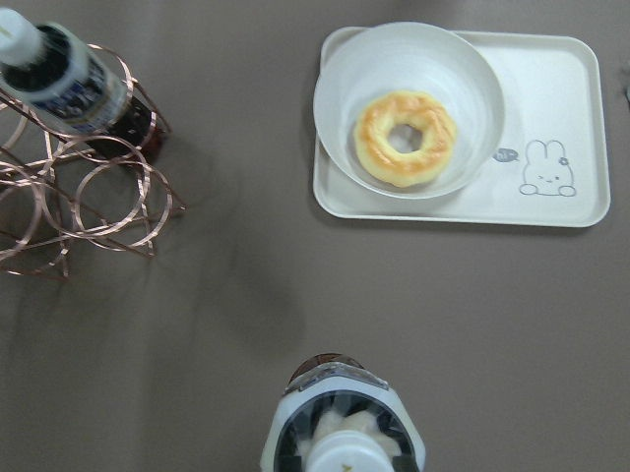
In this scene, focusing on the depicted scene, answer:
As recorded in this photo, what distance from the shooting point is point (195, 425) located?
444 millimetres

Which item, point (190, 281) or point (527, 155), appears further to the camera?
point (527, 155)

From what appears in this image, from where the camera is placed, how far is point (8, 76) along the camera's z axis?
31.6 centimetres

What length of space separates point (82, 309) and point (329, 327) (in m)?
0.251

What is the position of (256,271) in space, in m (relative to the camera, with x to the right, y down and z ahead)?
(-0.061, 0.035, 0.475)

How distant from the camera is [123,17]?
20.91 inches

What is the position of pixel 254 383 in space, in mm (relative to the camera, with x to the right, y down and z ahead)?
(-60, 144, 453)

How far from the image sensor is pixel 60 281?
0.469m

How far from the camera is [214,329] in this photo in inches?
18.22

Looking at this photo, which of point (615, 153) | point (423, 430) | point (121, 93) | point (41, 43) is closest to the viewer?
point (41, 43)

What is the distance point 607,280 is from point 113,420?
0.522 meters

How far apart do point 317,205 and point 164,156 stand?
17.4 cm

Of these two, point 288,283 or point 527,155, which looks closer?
point 288,283

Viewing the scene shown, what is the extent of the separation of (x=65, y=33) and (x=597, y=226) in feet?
1.720

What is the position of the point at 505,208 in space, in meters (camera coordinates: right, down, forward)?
(0.204, -0.032, 0.491)

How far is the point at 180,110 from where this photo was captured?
509mm

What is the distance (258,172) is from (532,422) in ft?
1.238

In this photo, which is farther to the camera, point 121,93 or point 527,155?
point 527,155

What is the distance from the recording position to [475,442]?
44.6cm

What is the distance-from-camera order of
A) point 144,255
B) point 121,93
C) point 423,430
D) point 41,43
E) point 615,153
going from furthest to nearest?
point 615,153 → point 144,255 → point 423,430 → point 121,93 → point 41,43

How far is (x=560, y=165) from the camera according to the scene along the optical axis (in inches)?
19.80

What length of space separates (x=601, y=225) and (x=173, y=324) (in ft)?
1.521

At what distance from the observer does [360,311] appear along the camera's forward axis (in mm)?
469
